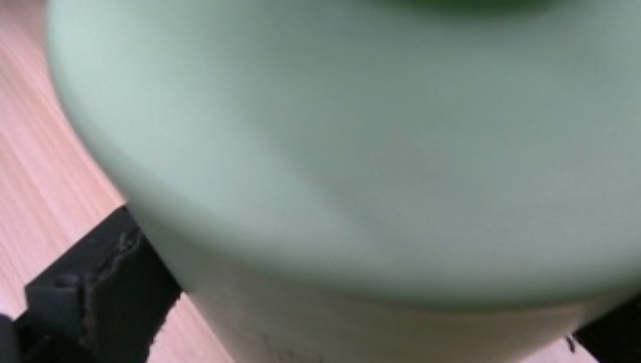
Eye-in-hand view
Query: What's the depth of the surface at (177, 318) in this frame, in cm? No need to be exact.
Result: About 21 cm.
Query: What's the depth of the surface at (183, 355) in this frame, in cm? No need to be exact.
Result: About 20 cm.
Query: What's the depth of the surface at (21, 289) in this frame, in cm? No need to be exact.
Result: About 21 cm.
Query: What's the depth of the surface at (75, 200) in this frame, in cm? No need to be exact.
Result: About 24 cm.
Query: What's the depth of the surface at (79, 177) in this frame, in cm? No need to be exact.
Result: About 25 cm.
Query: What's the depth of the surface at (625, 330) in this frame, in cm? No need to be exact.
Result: About 7 cm.
